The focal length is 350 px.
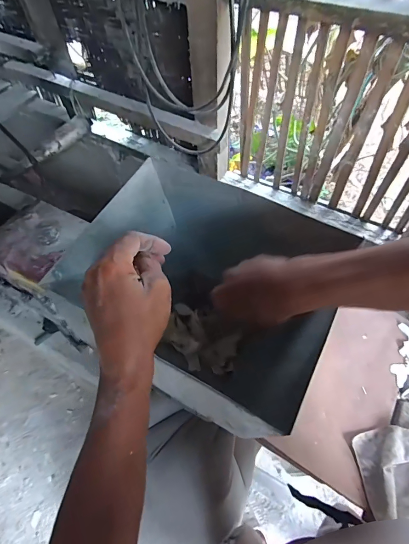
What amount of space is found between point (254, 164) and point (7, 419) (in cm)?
134.9

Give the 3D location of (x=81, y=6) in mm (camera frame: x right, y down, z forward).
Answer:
(-380, -821, 1064)

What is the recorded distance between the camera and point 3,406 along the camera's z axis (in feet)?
4.42

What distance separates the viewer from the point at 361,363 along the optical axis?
551 millimetres

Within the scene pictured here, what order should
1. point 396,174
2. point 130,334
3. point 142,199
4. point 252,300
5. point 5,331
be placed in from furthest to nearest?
point 5,331 → point 396,174 → point 142,199 → point 252,300 → point 130,334

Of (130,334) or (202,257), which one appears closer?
(130,334)

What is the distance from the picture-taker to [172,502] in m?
0.78

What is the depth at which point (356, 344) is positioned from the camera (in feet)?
1.85

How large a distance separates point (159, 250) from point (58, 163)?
164.7 centimetres

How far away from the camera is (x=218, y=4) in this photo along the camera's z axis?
80.8 cm

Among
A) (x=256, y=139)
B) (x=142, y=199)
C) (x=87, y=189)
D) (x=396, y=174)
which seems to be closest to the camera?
(x=142, y=199)

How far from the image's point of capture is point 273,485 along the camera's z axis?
1.17 m

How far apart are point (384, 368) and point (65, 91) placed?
130.3cm

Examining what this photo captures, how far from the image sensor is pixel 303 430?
0.48 m

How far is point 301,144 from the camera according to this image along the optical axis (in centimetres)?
109.7

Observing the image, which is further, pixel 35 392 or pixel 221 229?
pixel 35 392

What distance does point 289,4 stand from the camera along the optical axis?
0.76 meters

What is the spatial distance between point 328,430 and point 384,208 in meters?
0.88

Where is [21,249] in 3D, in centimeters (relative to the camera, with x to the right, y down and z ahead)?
(-48.5, -6.0, 91.4)

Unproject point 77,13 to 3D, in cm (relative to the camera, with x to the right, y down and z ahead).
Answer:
(-40.1, -82.2, 109.3)

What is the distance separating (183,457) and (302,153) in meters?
0.95

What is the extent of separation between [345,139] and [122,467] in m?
1.06

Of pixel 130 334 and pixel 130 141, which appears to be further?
pixel 130 141
